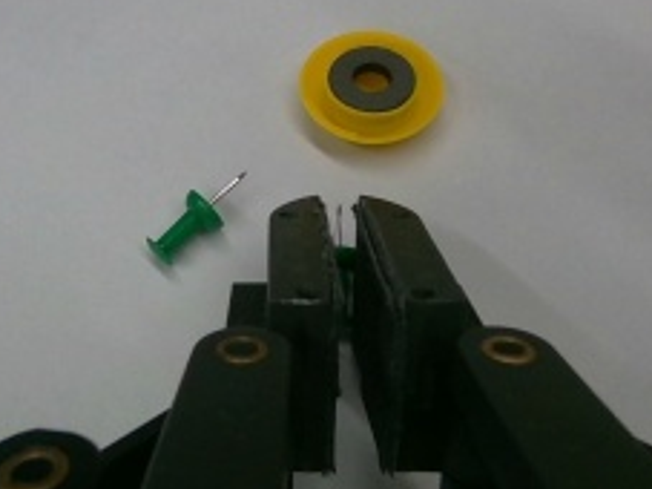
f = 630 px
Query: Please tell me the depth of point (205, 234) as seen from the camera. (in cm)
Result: 12
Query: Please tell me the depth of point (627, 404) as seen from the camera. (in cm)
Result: 10
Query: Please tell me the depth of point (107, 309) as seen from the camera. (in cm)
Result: 11
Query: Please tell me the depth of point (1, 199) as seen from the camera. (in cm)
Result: 12
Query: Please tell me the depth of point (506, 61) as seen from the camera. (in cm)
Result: 14
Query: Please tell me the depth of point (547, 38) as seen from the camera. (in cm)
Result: 14
